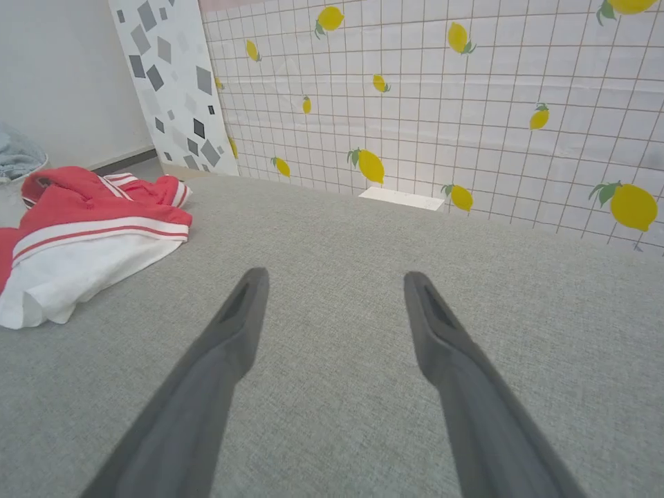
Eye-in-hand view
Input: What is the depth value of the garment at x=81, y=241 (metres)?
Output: 0.292m from the camera.
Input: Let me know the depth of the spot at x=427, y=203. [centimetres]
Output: About 87.9cm.
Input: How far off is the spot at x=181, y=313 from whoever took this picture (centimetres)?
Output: I'd estimate 25.2cm.
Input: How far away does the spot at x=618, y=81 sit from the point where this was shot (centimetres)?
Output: It's 58.9cm away.
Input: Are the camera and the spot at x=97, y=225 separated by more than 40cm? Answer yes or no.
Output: no
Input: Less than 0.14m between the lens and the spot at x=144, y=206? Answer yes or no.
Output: no
